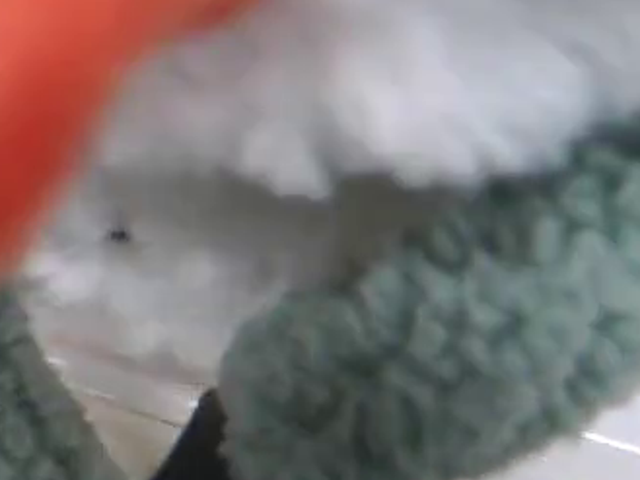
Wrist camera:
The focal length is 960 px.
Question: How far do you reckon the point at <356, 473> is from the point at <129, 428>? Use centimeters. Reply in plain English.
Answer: Taking depth into account, the point at <356, 473> and the point at <129, 428> are 10.7 centimeters apart.

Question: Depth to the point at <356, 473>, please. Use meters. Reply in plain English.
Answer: In camera coordinates, the point at <356, 473> has a depth of 0.093 meters.

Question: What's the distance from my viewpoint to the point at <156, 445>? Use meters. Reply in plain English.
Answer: In camera coordinates, the point at <156, 445> has a depth of 0.189 meters.

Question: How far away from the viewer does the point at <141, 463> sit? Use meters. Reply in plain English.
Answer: The point at <141, 463> appears at a camera distance of 0.188 meters.

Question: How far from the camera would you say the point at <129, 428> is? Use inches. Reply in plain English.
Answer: The point at <129, 428> is at a depth of 7.5 inches.

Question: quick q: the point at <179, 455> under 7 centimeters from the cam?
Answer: no

